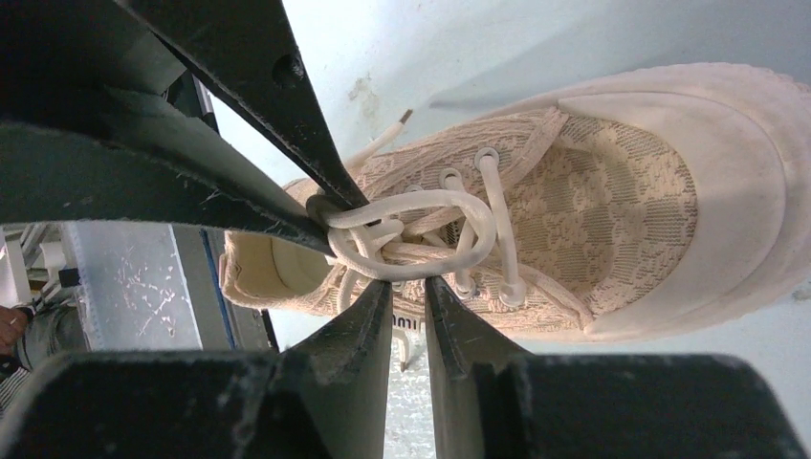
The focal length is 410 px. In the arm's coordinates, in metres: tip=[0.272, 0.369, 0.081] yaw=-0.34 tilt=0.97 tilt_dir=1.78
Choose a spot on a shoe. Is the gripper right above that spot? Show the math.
Shoe: pixel (634, 239)
Spot straight below the gripper: (497, 252)
Error right in the picture ≈ 0.068 m
Error up in the picture ≈ 0.015 m
Picture right, in the arm's axes = (cos(yaw), sin(yaw)) = (cos(-0.34), sin(-0.34)) = (0.943, -0.333)
Picture up, in the arm's axes = (-sin(yaw), cos(yaw)) = (0.333, 0.943)
Move = error right × picture right + error up × picture up = 0.068 × (0.943, -0.333) + 0.015 × (0.333, 0.943) = (0.069, -0.008) m
Goal = tip + move = (0.272, 0.369) + (0.069, -0.008) = (0.341, 0.361) m
Distance to move = √(0.069² + (-0.008)²) = 0.069 m
Lined up (within 0.02 m)? 0.069 ≥ 0.02, so no
